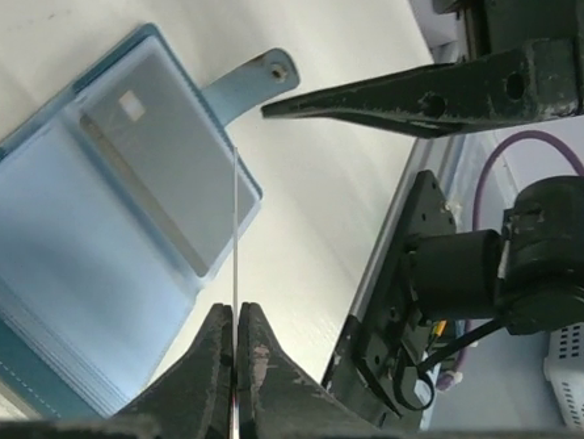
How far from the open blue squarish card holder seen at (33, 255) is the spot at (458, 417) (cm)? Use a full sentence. The distance separating the spot at (458, 417) and the open blue squarish card holder seen at (33, 255) is roughly 39.9 centimeters.
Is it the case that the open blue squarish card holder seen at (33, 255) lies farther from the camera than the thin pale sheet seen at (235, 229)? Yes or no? no
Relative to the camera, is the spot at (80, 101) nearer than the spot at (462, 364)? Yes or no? yes
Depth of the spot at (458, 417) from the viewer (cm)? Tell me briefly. The scene depth at the spot at (458, 417) is 47.8 centimeters.
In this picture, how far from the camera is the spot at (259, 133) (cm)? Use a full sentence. From where the picture was taken, the spot at (259, 133) is about 31.7 centimeters away.
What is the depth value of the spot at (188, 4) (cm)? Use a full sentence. The distance from the camera to the spot at (188, 4) is 28.5 centimeters.
